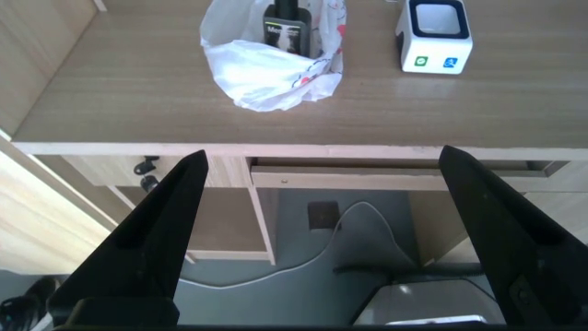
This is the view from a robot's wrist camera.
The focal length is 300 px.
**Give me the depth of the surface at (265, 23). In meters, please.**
The camera is 0.408m from the surface at (265, 23).

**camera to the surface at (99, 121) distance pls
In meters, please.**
Estimated at 0.432m.

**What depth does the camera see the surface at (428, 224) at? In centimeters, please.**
94.2cm.

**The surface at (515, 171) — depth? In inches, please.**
Roughly 19.6in.

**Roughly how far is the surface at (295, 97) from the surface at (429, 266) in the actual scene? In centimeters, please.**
approx 79.7cm

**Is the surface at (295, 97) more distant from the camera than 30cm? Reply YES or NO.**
YES

